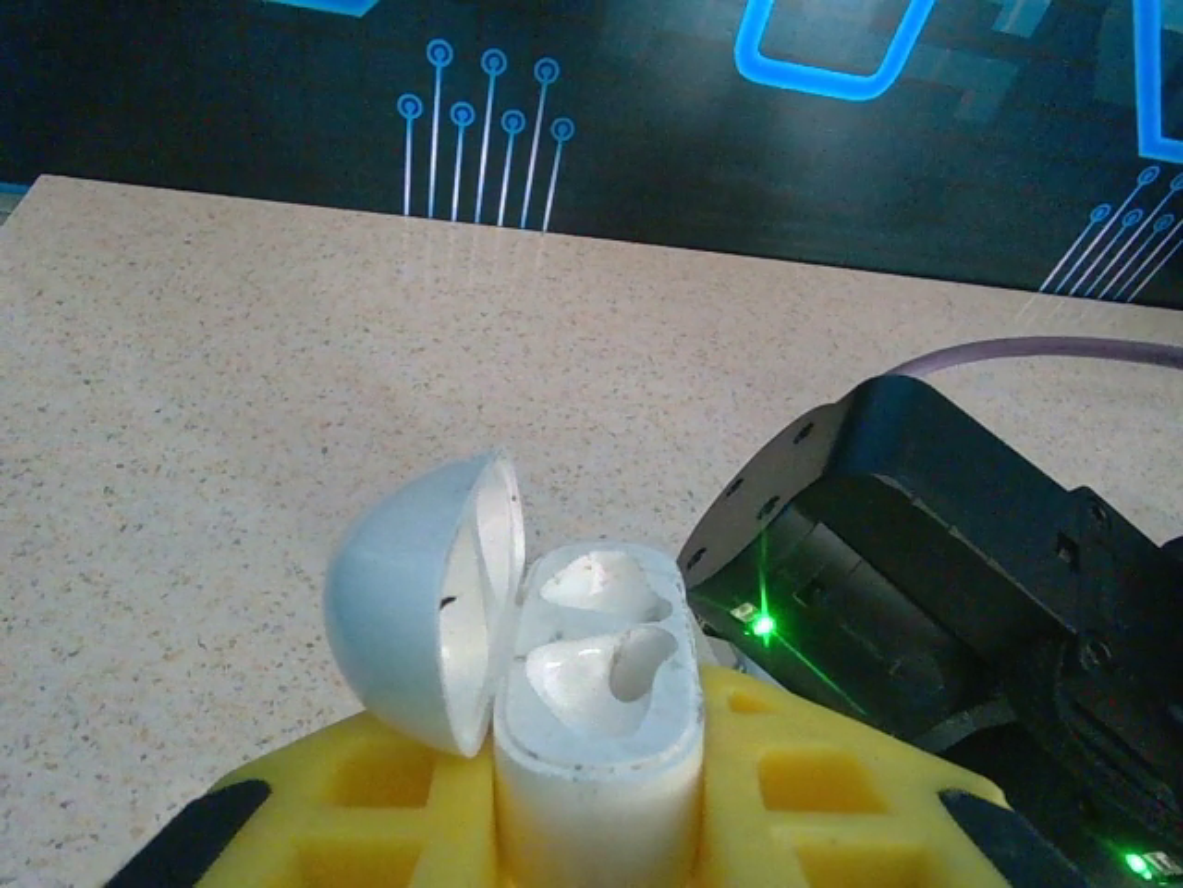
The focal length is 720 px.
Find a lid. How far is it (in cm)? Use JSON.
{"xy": [426, 574], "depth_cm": 6.3}
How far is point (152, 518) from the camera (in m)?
0.351
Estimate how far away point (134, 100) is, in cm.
48.6
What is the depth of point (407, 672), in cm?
6.2
